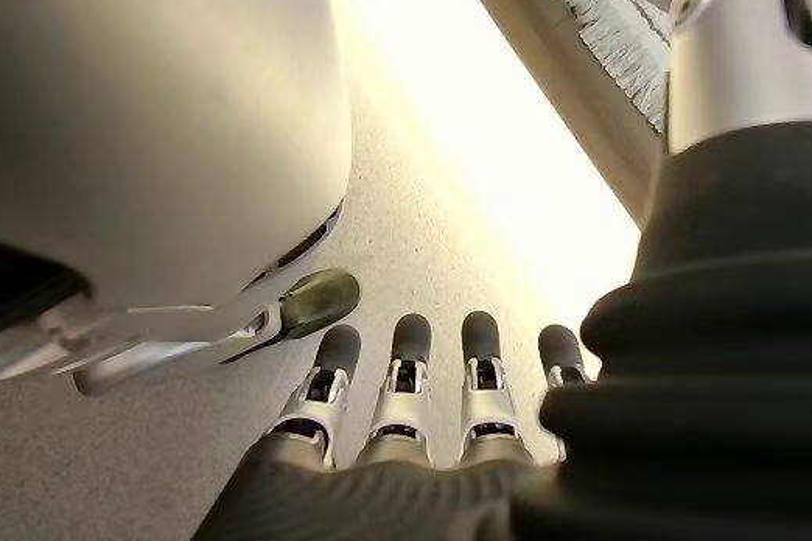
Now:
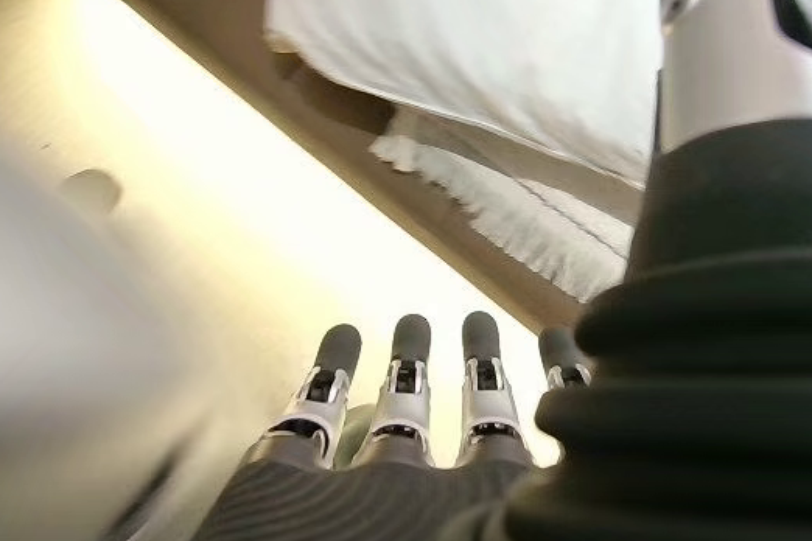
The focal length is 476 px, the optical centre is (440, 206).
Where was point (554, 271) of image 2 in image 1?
[639, 90]
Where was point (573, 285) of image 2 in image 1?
[650, 100]
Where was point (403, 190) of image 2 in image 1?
out of view
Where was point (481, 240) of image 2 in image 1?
[584, 52]
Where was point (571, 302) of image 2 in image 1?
[643, 117]
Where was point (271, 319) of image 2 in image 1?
[373, 96]
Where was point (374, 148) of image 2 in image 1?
out of view
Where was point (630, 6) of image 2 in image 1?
out of view
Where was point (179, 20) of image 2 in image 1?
out of view
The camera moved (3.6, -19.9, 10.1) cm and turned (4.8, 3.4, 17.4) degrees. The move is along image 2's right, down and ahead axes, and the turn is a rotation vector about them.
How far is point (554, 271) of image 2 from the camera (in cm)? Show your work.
Same point in image 1: (639, 90)
Lens distortion: small
With the camera's turn undone = (639, 90) rotated by (-4.8, -3.4, -17.4) degrees = (567, 85)
Parallax in y = 85 - 271 = -186 px
Pixels from centre = 85 - 206 = -121 px
Depth = (focal length × move down - pixels from centre × move ahead) / parallax = (476 × (-19.9) - (-121) × 10.1) / (-186) = (-9472.4 - (-1222.1)) / (-186) = -8250.3 / (-186) = 44.4 cm
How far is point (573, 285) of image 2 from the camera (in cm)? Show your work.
Same point in image 1: (650, 100)
Lens distortion: small
With the camera's turn undone = (650, 100) rotated by (-4.8, -3.4, -17.4) degrees = (580, 91)
Parallax in y = 91 - 285 = -194 px
Pixels from centre = 91 - 206 = -115 px
Depth = (focal length × move down - pixels from centre × move ahead) / parallax = (476 × (-19.9) - (-115) × 10.1) / (-194) = (-9472.4 - (-1161.5)) / (-194) = -8310.9 / (-194) = 42.8 cm
